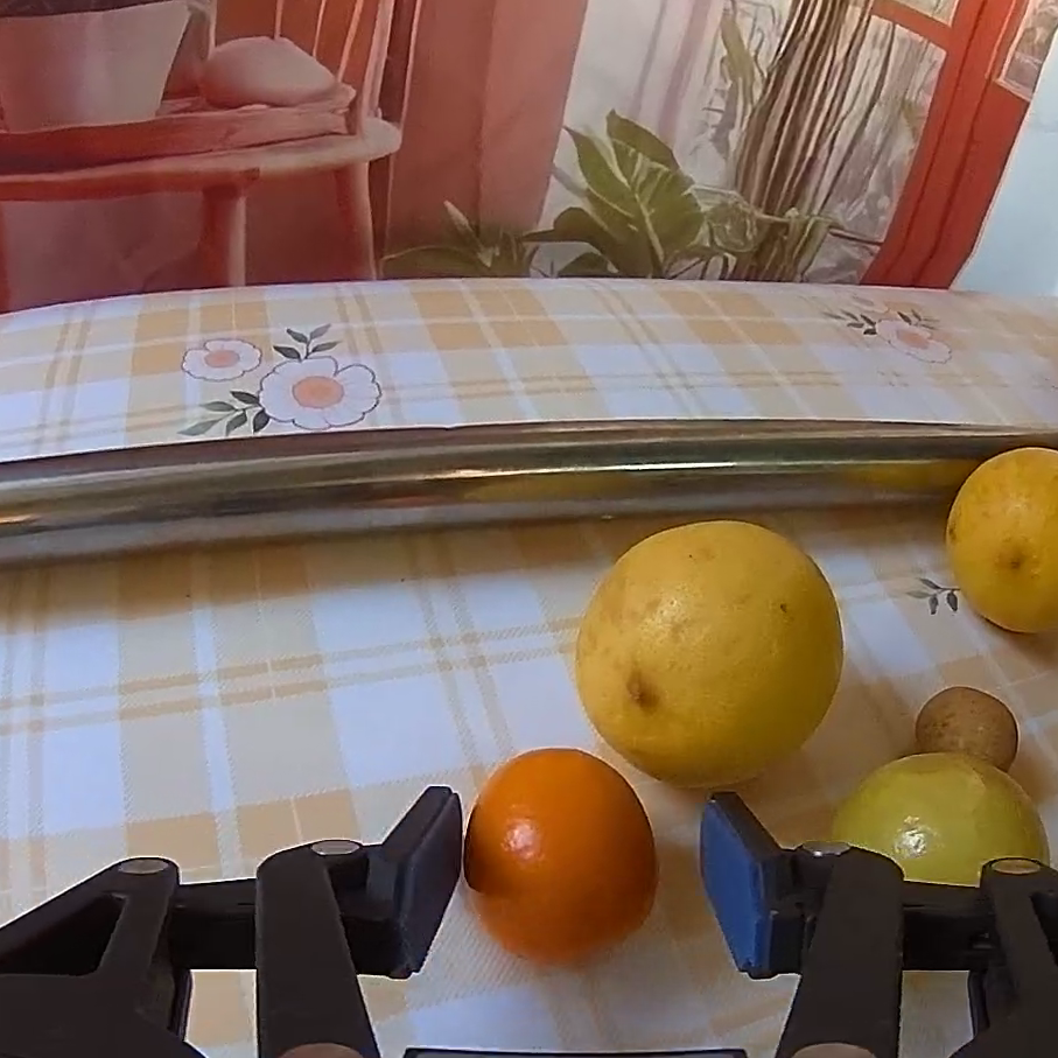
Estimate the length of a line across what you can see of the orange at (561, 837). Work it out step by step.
Actual size ≈ 4.0 cm
Edges: (561, 748), (561, 965)
Size in pixels = 965 - 748 = 217 px
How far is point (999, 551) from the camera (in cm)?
22.6
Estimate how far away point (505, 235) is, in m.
0.614
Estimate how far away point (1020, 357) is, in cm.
39.4
